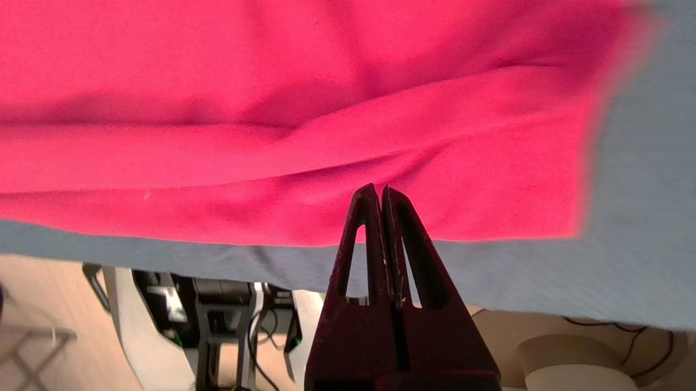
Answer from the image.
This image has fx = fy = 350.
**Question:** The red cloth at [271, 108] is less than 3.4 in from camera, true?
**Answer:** No

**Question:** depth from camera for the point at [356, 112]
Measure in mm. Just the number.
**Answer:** 131

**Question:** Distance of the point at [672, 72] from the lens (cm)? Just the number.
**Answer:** 12.9

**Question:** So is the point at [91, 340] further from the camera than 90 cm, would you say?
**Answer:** Yes

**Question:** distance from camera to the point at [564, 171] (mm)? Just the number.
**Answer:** 151

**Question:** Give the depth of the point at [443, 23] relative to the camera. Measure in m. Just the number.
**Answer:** 0.128

